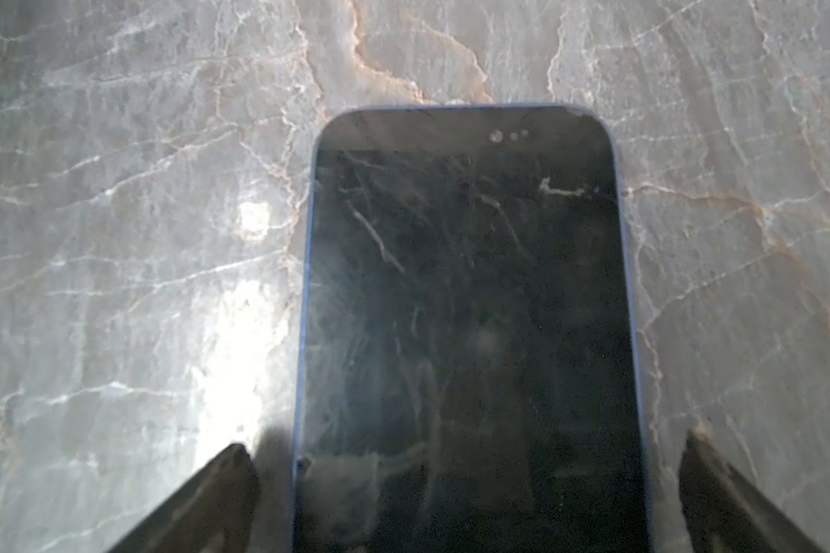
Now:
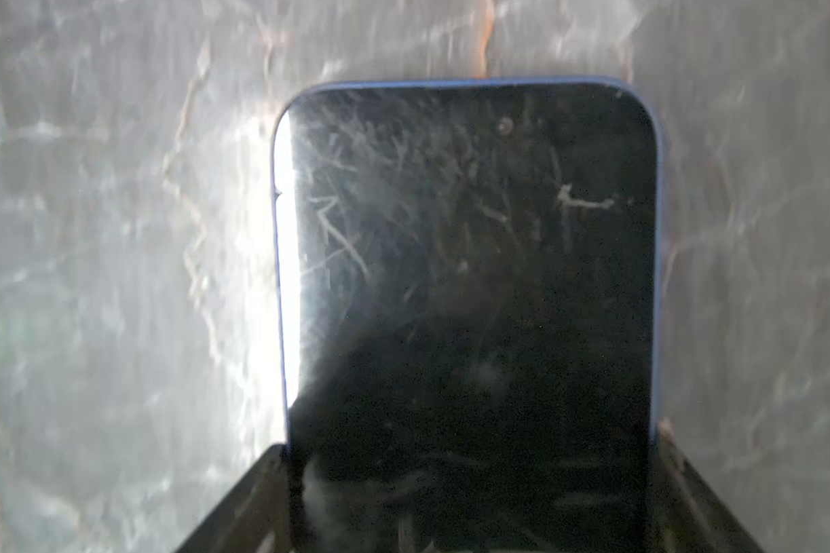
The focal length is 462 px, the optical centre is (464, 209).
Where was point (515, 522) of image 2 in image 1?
moved
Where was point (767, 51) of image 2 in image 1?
[768, 343]
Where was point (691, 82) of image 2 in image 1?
[709, 367]
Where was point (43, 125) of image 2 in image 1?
[117, 383]
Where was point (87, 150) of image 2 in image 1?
[154, 410]
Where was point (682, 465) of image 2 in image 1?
on the gripper
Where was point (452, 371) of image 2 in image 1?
moved
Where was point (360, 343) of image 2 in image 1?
moved
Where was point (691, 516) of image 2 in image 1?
on the gripper
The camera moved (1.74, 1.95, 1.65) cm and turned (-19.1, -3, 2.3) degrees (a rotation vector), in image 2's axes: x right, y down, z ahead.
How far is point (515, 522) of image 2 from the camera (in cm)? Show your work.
Match in image 1: it moved, so can't triangulate
Depth ~ 9.1 cm
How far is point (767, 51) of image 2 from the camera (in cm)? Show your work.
Match in image 1: (768, 343)
Lens distortion: small, but non-square pixels can throw off triangulation
Depth ~ 9.2 cm
